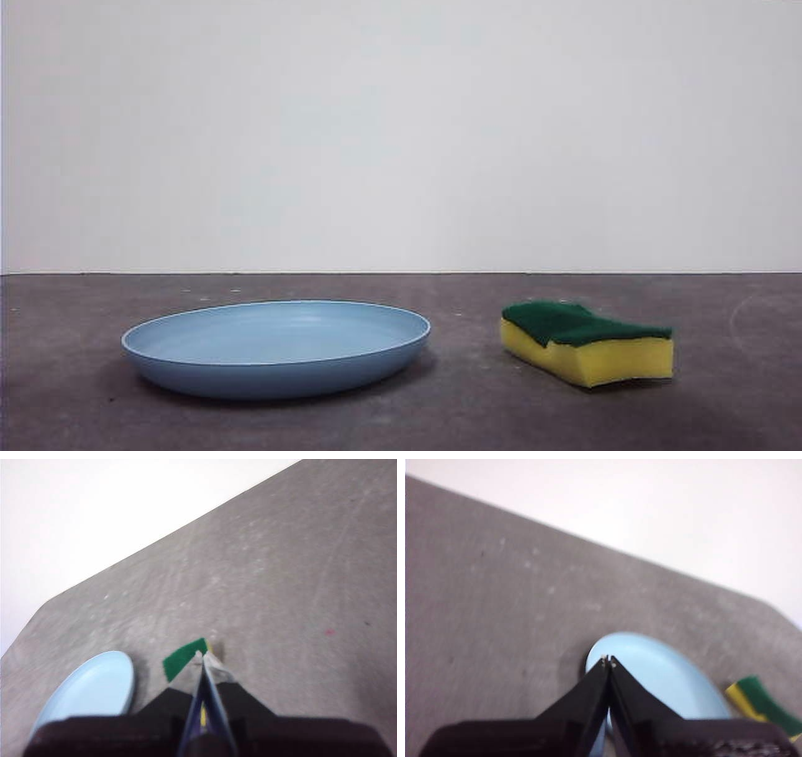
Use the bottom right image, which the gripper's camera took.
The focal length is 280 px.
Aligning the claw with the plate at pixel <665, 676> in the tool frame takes 8.5 cm to the right and 16.8 cm down.
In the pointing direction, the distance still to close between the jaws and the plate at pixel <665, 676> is 23.9 cm.
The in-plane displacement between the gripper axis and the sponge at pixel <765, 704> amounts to 23.2 cm to the right and 20.8 cm down.
